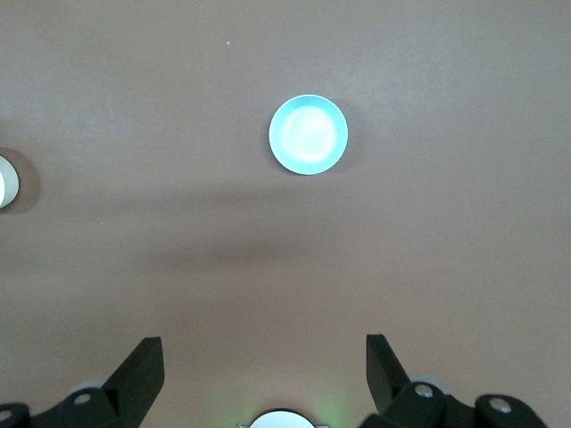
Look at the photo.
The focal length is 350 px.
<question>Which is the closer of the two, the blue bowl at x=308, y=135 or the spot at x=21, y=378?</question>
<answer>The blue bowl at x=308, y=135.</answer>
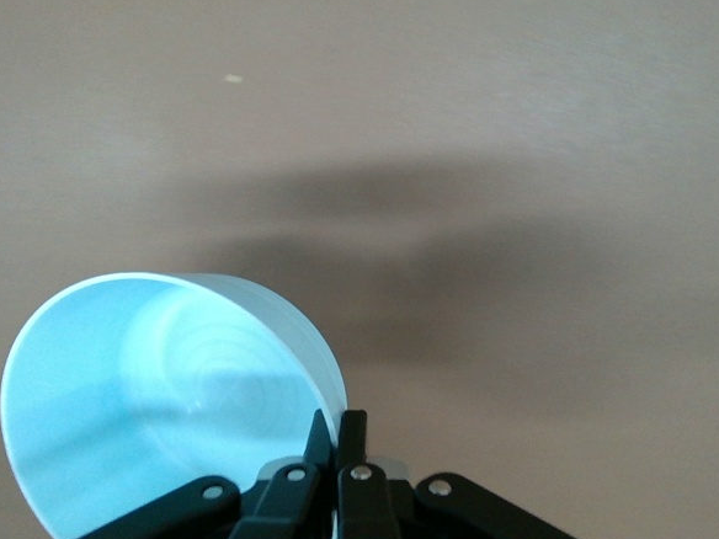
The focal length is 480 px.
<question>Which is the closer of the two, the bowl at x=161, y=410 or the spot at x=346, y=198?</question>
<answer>The bowl at x=161, y=410.</answer>
